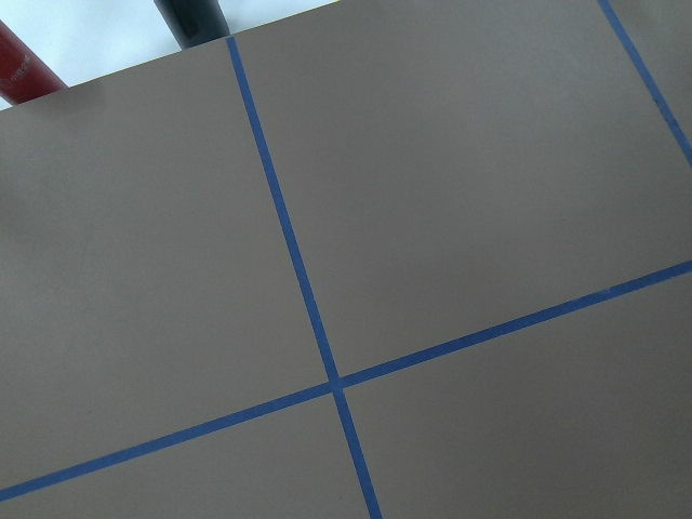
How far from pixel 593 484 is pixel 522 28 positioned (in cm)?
45.4

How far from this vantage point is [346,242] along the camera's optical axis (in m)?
0.491

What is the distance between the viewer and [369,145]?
515 millimetres

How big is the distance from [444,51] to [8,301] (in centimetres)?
51.5

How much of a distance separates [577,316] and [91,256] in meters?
0.472

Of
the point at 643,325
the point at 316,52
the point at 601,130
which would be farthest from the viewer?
the point at 316,52

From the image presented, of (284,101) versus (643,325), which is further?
(284,101)

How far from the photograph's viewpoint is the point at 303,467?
17.38 inches

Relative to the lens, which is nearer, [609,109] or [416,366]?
[416,366]

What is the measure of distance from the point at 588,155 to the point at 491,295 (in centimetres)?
17.5

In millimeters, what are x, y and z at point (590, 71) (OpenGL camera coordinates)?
(254, 198, -521)

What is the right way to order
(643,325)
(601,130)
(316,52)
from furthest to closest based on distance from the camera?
(316,52)
(601,130)
(643,325)

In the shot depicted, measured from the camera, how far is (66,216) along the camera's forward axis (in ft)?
1.691

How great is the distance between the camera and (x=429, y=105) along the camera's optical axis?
1.714ft

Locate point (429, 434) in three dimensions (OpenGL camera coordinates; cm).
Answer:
(7.3, -15.1, -44.3)

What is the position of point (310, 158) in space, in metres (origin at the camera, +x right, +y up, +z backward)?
(-0.037, 0.107, -0.516)

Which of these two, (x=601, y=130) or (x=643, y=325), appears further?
(x=601, y=130)

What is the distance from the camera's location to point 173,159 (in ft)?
1.722

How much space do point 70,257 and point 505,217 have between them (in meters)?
0.432

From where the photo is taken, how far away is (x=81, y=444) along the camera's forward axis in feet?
1.501

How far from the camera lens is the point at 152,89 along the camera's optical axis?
54.7 cm

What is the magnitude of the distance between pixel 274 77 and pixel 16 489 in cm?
47.0

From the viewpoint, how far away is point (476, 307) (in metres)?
0.468
